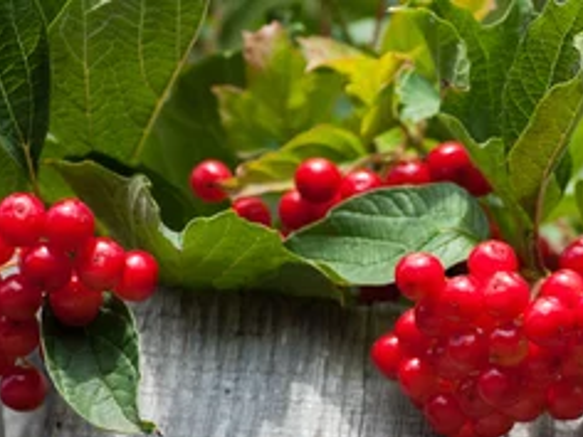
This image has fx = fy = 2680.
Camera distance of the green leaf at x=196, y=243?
514 mm.
